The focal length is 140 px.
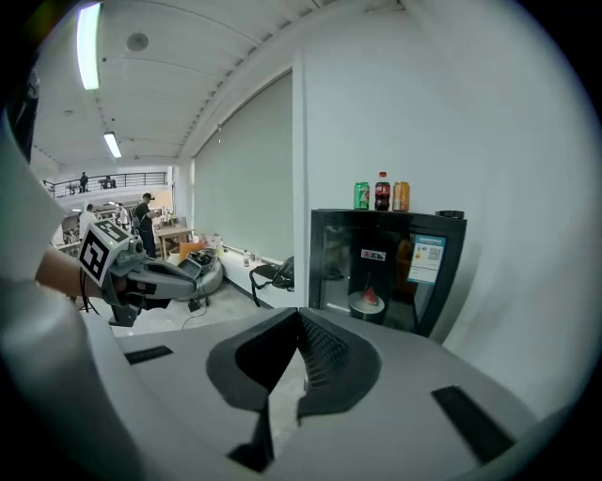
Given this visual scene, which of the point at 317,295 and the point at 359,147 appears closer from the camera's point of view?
the point at 317,295

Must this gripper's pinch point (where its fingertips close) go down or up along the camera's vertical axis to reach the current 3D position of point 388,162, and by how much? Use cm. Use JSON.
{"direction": "up", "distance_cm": 42.3}

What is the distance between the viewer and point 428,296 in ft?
0.883

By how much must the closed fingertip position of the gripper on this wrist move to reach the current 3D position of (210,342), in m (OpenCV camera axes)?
(-0.034, -0.006, -0.057)

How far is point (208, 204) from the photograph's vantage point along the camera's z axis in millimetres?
2315

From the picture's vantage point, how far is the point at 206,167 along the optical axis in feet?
7.370

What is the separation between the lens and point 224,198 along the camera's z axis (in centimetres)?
189.5

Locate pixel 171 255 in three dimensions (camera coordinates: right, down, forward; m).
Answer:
(-2.013, 0.248, 1.756)

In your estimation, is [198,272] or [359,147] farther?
[198,272]

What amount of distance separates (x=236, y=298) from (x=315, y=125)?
1.952 m

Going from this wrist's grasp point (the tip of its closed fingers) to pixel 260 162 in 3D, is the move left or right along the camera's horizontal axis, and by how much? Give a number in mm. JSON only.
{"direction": "left", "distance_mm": 414}

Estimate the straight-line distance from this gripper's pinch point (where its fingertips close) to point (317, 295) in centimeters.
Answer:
39.3

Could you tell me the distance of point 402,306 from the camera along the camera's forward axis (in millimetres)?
315

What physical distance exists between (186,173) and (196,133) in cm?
130.2

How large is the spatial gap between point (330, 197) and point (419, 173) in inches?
18.93

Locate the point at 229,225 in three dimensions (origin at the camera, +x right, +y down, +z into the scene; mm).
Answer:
(-1042, -192, 1925)

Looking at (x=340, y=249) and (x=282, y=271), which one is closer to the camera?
(x=340, y=249)

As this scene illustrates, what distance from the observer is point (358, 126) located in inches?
24.35

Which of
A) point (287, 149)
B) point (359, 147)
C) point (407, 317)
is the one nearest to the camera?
point (407, 317)

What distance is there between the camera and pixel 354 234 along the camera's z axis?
0.365 m

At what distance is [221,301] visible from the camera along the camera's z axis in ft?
5.075

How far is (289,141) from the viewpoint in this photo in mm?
1068

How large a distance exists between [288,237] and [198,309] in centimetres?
133.8

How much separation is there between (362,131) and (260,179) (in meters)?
1.060

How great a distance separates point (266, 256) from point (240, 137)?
60.00 inches

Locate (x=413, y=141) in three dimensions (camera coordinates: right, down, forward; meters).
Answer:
(0.519, -0.453, 0.478)

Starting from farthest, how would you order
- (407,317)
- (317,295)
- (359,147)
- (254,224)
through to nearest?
(254,224) → (359,147) → (317,295) → (407,317)
